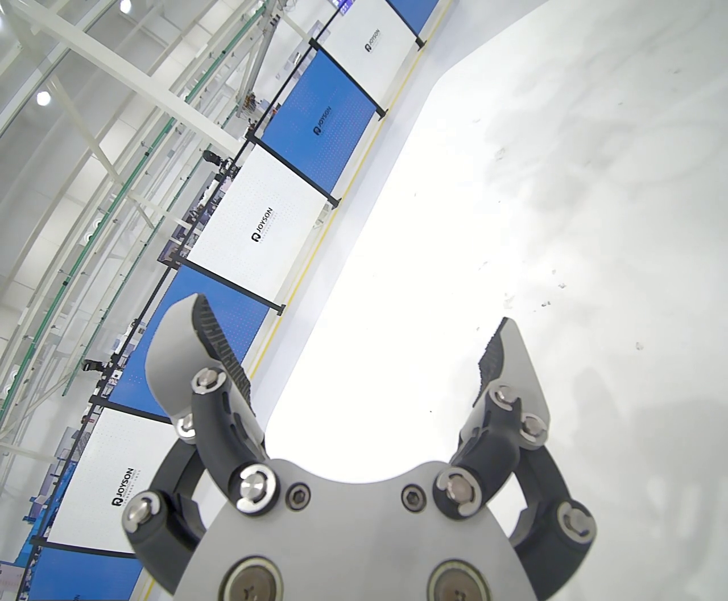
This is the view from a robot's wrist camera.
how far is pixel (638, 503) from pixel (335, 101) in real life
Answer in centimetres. That's roughly 397cm.
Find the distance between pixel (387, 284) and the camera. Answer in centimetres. About 45cm.
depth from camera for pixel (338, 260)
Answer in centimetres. It's 245cm away.
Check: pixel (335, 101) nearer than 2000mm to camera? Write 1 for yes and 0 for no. 0
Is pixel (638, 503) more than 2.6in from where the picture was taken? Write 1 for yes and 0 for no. 1
